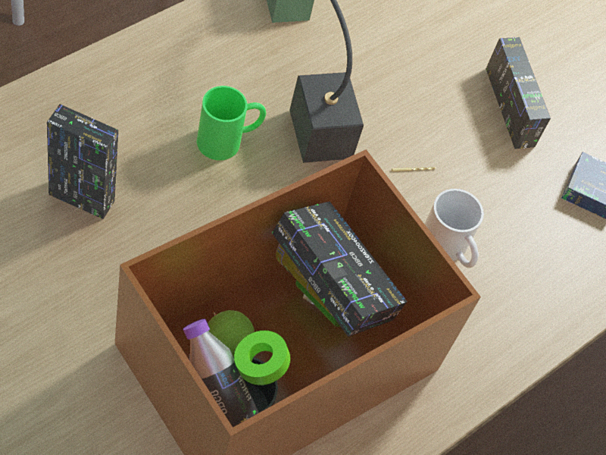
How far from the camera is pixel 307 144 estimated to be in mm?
1873

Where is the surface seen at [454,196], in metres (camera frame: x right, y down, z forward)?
(0.226, -0.047, 1.836)

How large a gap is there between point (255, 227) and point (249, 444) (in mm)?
303

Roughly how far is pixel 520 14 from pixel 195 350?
97.2 cm

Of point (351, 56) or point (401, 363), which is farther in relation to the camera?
point (351, 56)

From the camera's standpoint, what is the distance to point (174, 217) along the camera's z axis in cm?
182.2

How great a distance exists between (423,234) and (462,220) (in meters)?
0.273

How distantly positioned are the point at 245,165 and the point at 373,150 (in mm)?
211

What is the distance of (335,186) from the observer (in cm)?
168.9

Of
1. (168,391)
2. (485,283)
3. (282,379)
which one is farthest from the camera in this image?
(485,283)

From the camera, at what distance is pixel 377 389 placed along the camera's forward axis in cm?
164.3

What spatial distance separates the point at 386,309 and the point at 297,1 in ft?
2.168

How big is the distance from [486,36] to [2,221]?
0.885m

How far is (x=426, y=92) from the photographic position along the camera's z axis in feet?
6.651

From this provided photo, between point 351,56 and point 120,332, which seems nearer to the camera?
point 120,332

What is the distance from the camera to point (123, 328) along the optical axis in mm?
1627

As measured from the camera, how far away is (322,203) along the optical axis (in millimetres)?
1662

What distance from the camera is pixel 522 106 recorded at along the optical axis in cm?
194.8

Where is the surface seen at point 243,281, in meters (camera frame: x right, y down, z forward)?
(-0.086, 0.078, 1.769)

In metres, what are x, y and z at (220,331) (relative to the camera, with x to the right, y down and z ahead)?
(-0.111, 0.141, 1.658)

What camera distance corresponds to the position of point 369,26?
2.084 metres

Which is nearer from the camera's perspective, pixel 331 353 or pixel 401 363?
pixel 401 363

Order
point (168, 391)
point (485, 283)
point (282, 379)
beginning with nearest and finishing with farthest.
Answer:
1. point (168, 391)
2. point (282, 379)
3. point (485, 283)
